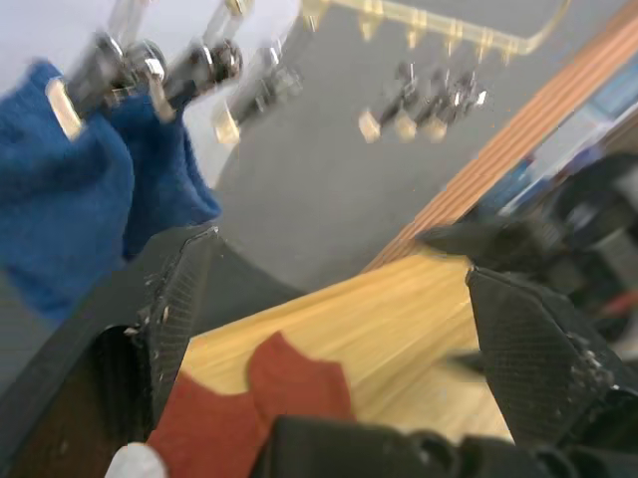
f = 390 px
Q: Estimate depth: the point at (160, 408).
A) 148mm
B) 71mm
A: B)
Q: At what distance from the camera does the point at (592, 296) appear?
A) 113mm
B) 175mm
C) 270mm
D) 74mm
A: B)
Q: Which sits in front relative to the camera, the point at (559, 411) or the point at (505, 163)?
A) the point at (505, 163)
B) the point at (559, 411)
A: B)
